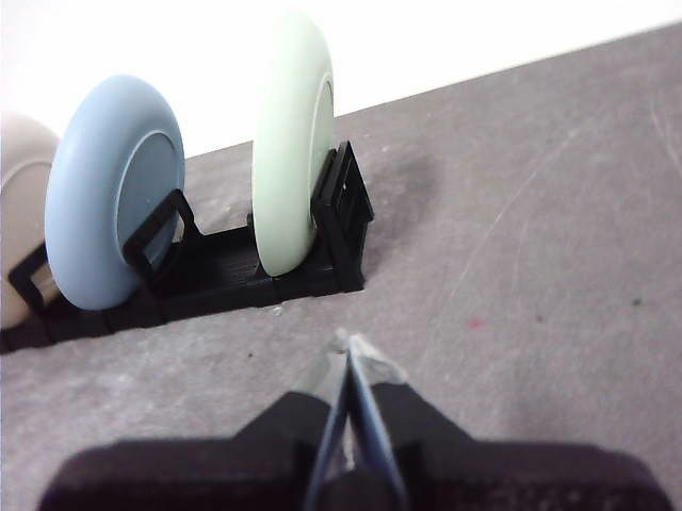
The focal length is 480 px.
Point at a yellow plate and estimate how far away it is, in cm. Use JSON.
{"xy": [19, 213], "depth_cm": 42.1}
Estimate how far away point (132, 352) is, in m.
0.395
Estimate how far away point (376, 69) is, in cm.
73.5
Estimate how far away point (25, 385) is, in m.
0.406
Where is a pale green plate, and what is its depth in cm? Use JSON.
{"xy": [291, 150], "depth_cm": 29.1}
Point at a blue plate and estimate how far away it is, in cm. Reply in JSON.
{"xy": [112, 191], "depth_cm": 34.7}
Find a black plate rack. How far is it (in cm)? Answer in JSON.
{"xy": [229, 265], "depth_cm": 46.0}
